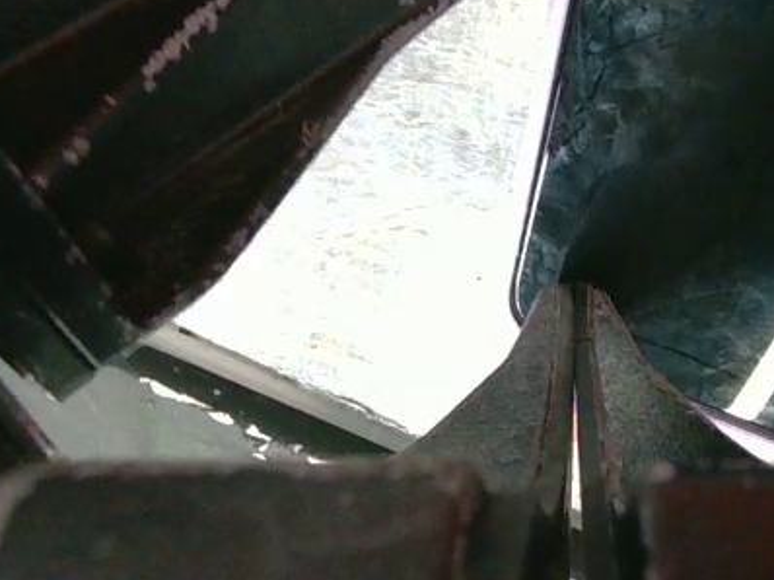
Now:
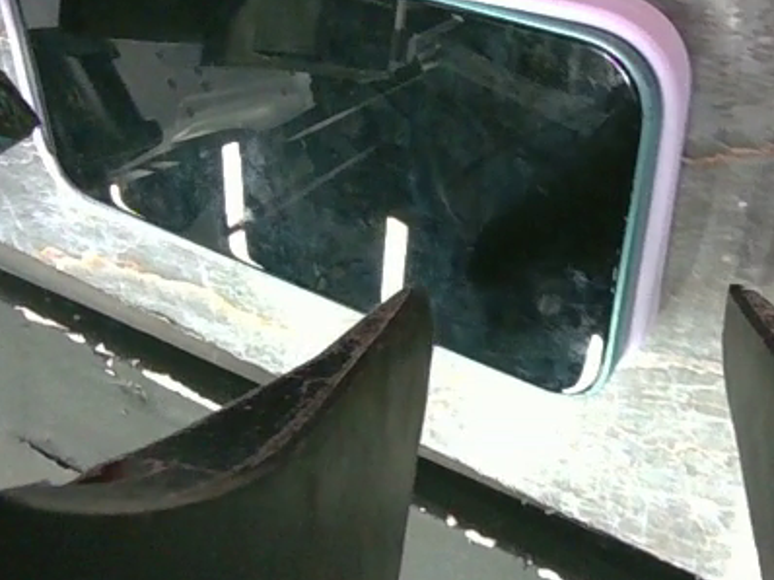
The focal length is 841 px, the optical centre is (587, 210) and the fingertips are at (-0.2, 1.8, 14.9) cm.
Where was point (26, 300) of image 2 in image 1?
[154, 372]
